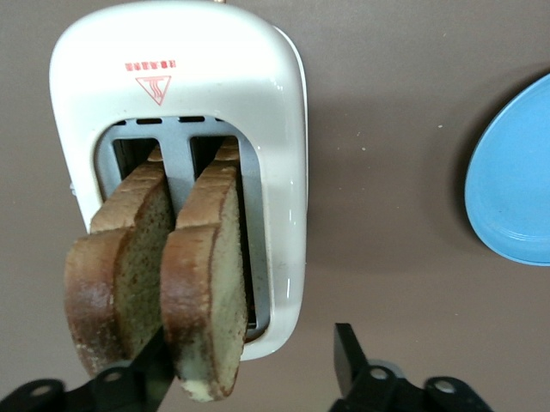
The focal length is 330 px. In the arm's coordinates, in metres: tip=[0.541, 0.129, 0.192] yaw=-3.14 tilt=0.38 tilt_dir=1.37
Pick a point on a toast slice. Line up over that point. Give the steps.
Toast slice: pixel (203, 299)
Spot straight below the gripper: (265, 281)
Gap right in the image ≈ -0.014 m
Gap up in the image ≈ 0.043 m (measured parallel to the ground, though from here the point appears below the landing spot)
Image right, in the arm's axes = (cos(yaw), sin(yaw)) = (cos(-3.14), sin(-3.14)) = (-1.000, -0.002)
Image up, in the arm's axes = (-sin(yaw), cos(yaw)) = (0.002, -1.000)
Move = gap right × image right + gap up × image up = -0.014 × (-1.000, -0.002) + 0.043 × (0.002, -1.000) = (0.014, -0.043) m
Target = tip + move = (0.541, 0.129) + (0.014, -0.043) = (0.555, 0.086) m
Distance to move = √(0.014² + (-0.043)²) = 0.045 m
Already lined up (within 0.02 m)? 0.045 ≥ 0.02, so no
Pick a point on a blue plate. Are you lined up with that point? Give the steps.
Blue plate: pixel (509, 171)
Spot straight below the gripper: (265, 281)
Gap right in the image ≈ 0.221 m
Gap up in the image ≈ 0.016 m
Image right, in the arm's axes = (cos(yaw), sin(yaw)) = (cos(-3.14), sin(-3.14)) = (-1.000, -0.002)
Image up, in the arm's axes = (-sin(yaw), cos(yaw)) = (0.002, -1.000)
Move = gap right × image right + gap up × image up = 0.221 × (-1.000, -0.002) + 0.016 × (0.002, -1.000) = (-0.221, -0.016) m
Target = tip + move = (0.541, 0.129) + (-0.221, -0.016) = (0.320, 0.113) m
Distance to move = √((-0.221)² + (-0.016)²) = 0.222 m
Lined up (within 0.02 m)? 0.222 ≥ 0.02, so no
